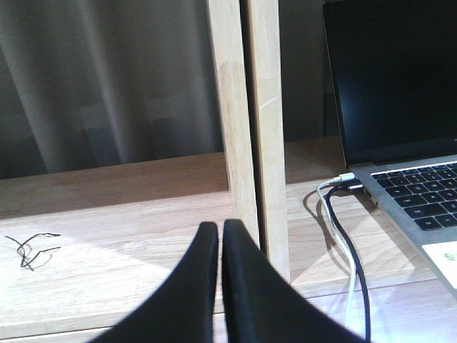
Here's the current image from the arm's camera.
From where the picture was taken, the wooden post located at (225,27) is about 22 centimeters away.
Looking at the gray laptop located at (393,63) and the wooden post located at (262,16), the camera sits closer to the wooden post.
